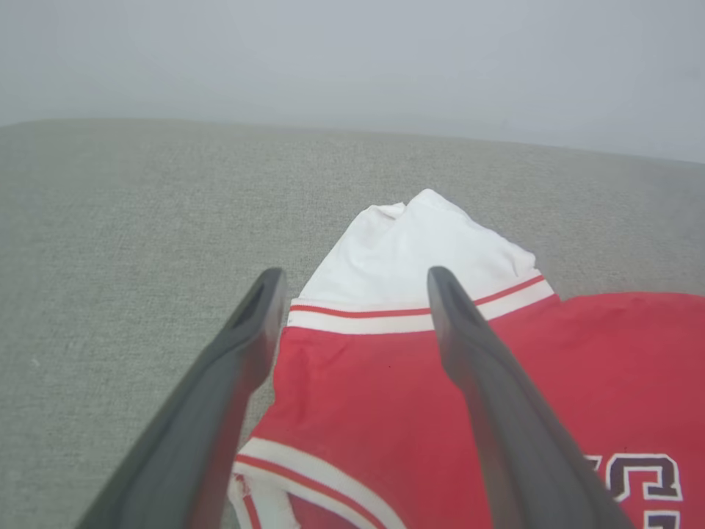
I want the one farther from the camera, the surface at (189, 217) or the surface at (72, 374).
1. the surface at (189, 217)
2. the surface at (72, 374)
1.

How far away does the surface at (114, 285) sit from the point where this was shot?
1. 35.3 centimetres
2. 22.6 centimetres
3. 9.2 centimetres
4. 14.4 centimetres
2.

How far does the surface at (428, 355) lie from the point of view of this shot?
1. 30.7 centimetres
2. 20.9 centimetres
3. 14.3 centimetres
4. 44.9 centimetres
2.

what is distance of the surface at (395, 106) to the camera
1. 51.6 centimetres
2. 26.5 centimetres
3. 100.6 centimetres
1.

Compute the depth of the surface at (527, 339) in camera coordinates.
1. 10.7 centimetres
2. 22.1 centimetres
2.

